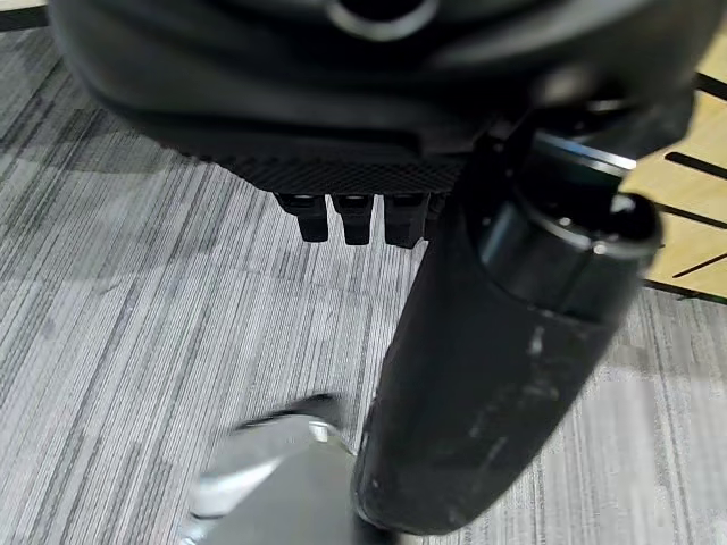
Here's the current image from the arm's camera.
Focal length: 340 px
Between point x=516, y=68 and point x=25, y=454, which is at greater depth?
Point x=25, y=454.
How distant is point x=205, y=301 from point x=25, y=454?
Around 32.0 cm.
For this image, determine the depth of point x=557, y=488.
Around 61.1 cm.
